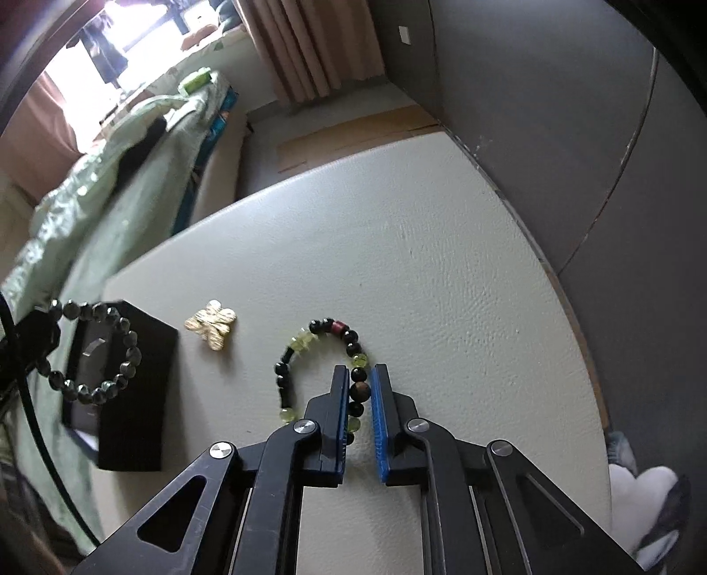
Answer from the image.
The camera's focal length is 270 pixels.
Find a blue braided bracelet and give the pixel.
I don't see the blue braided bracelet anywhere in the frame.
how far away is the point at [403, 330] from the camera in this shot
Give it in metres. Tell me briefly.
Depth: 0.14 meters.
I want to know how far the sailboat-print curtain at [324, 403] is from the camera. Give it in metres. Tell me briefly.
I can't find the sailboat-print curtain in this picture.
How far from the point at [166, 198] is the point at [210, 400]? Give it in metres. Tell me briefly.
I get 0.50 meters.
